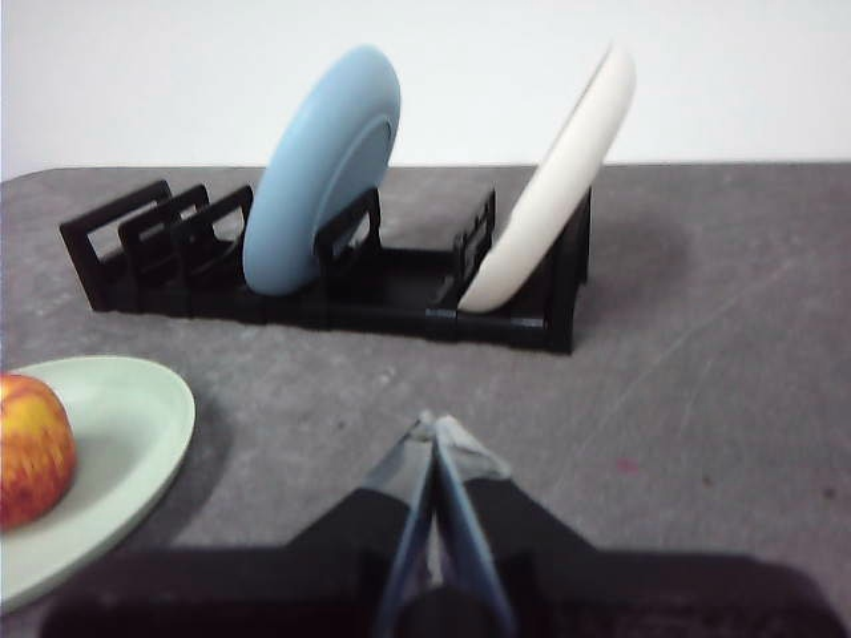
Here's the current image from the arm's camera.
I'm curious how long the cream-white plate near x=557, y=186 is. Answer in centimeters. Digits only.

17.1

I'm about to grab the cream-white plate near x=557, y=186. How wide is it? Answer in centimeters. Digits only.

3.1

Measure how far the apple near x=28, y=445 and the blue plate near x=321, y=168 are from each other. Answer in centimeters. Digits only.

21.4

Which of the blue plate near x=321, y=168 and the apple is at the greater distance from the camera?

blue plate

